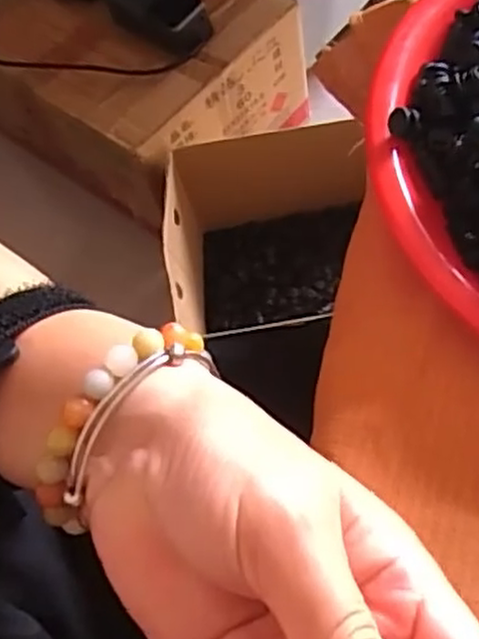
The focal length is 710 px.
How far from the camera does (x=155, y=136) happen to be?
2.430ft

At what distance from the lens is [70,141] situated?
2.742ft

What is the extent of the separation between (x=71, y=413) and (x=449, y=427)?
141 mm

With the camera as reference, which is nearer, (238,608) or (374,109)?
(238,608)

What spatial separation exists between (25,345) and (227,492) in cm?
9.9

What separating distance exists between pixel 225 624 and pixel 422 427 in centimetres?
11.0

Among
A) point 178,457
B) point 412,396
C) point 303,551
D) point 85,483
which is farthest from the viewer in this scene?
point 412,396

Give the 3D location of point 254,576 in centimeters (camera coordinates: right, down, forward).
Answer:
(0.4, 6.1, 17.9)

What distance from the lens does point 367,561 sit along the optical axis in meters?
0.19

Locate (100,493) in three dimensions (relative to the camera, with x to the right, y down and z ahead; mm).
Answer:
(-40, 51, 222)

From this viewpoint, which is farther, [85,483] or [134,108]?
[134,108]

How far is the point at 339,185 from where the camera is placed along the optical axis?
81.1 cm

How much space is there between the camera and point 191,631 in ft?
0.68

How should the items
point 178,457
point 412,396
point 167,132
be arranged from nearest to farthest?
point 178,457
point 412,396
point 167,132

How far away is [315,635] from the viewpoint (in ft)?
0.56

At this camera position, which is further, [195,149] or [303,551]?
[195,149]

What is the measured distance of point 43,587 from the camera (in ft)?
1.02

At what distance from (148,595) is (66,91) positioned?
0.68 m

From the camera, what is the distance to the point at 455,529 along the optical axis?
258 mm

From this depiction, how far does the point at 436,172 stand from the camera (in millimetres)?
300

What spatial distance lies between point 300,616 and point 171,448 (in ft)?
0.18

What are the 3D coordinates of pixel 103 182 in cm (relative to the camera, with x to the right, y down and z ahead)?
(-16.2, -16.7, 86.6)

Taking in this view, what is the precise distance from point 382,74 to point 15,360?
0.20 meters
